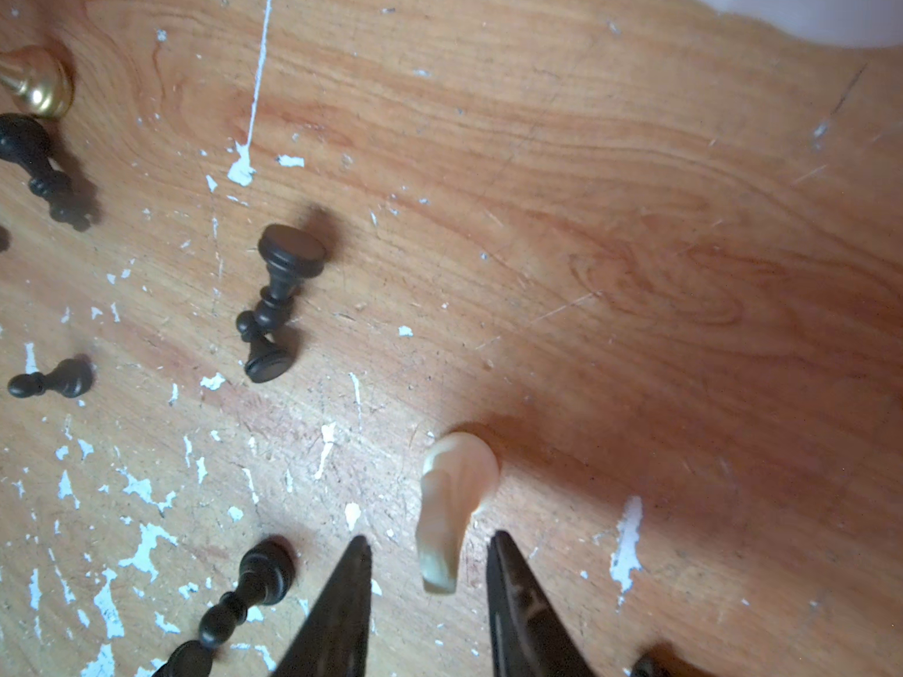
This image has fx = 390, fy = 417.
Would nudging the small black pawn at [69, 380] a little to the left in the camera's view make the gap between the small black pawn at [69, 380] and the gripper smaller or larger?
=> larger
If the small black pawn at [69, 380] were knocked straight sideways toward the closer of the photo's left and right edges, which edge would it head for, left or right?
=> left
